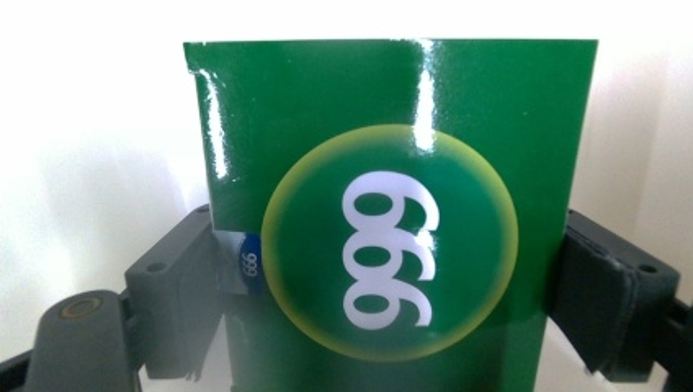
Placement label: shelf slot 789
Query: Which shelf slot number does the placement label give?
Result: The label gives shelf slot 789.
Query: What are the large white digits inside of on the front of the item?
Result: A yellow-green ring
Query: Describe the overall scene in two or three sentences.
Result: A glossy green box-like item with white digits inside a yellow-green ring is positioned between two dark gripper jaws. A small patch with a blue oval sits near its left edge. The background is plain and whitish.
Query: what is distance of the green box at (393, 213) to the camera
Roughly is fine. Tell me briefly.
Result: The depth is 7 centimetres.
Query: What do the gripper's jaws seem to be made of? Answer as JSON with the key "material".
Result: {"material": "dark plastic or rubber"}
